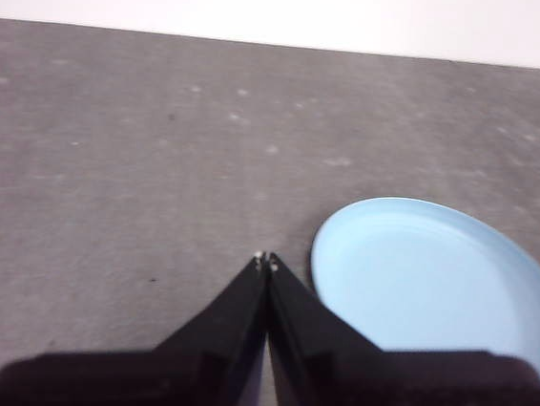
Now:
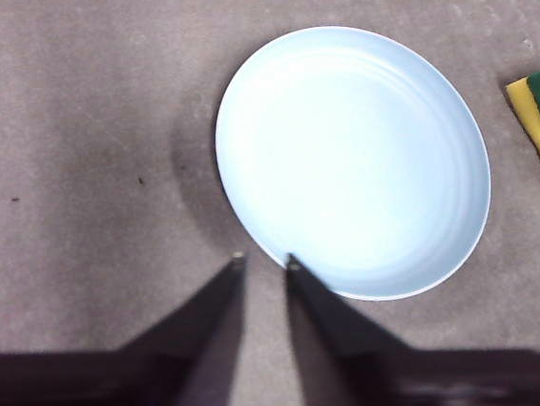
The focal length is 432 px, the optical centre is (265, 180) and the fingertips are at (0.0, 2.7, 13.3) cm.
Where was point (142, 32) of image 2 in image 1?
[264, 194]
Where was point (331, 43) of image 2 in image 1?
[408, 211]
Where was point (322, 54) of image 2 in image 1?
[401, 218]
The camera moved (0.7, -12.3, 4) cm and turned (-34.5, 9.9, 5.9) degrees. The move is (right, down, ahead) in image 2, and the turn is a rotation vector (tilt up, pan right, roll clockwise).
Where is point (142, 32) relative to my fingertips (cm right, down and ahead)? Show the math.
Same point in image 1: (264, 194)
Lens distortion: small
With the camera's turn undone = (264, 194) rotated by (34.5, -9.9, -5.9) degrees = (165, -95)
Parallax in y = -95 - 32 = -127 px
Pixels from centre = -95 - 180 = -275 px
Depth = (focal length · move down - pixels from centre · move ahead) / parallax = (432 · (-12.3) - (-275) · 4) / (-127) = (-5313.6 - (-1100)) / (-127) = -4213.6 / (-127) = 33.2 cm
Right of the camera = (x - centre x) · depth / focal length = (142 - 265) · 33.2 / 432 = -9.5 cm
Down from the camera = (y - centre y) · depth / focal length = (32 - 180) · 33.2 / 432 = -11.4 cm
Offset = (right, down, depth) - fingertips = (-9.5, -11.4, 33.2) - (0.0, 2.7, 13.3) = (-9.5, -14.1, 19.9) cm
Is that point where the fingertips would close? no
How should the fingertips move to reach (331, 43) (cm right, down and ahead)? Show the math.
Same point in image 1: (408, 211)
Lens distortion: small
With the camera's turn undone = (408, 211) rotated by (34.5, -9.9, -5.9) degrees = (331, -82)
Parallax in y = -82 - 43 = -125 px
Pixels from centre = -82 - 180 = -262 px
Depth = (focal length · move down - pixels from centre · move ahead) / parallax = (432 · (-12.3) - (-262) · 4) / (-125) = (-5313.6 - (-1048)) / (-125) = -4265.6 / (-125) = 34.1 cm
Right of the camera = (x - centre x) · depth / focal length = (331 - 265) · 34.1 / 432 = 5.2 cm
Down from the camera = (y - centre y) · depth / focal length = (43 - 180) · 34.1 / 432 = -10.8 cm
Offset = (right, down, depth) - fingertips = (5.2, -10.8, 34.1) - (0.0, 2.7, 13.3) = (5.2, -13.5, 20.8) cm
Is that point where the fingertips would close? no
